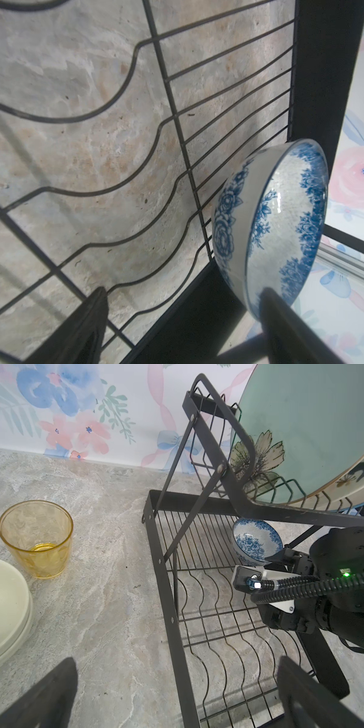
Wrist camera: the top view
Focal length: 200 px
Work out how far left or right the blue-patterned white bowl located at (271,220) is from the claw.
A) left: 8.4 cm
B) right: 8.4 cm
Answer: B)
To center the gripper on the dish rack located at (327,79), go left or right?
A) left
B) right
Answer: B)
Find the gripper-frame vertical offset from the pointing axis to the dish rack located at (327,79).
A) up: 8.3 cm
B) down: 8.3 cm
Answer: A)
what depth is the dish rack located at (327,79) at
A) 18.1 cm
B) 66.8 cm
C) 34.8 cm
Answer: A)
